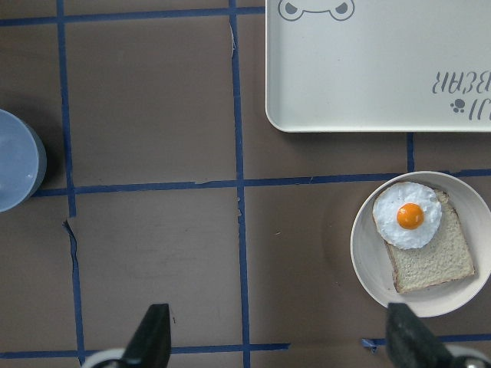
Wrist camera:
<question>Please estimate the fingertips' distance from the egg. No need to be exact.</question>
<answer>about 14 inches</answer>
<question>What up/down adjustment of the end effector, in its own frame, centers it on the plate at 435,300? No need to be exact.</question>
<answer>5 inches down</answer>
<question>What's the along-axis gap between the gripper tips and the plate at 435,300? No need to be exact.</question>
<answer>about 13 inches</answer>
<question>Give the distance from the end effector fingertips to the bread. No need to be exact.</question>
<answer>about 16 inches</answer>
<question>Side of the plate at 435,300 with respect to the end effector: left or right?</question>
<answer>right</answer>
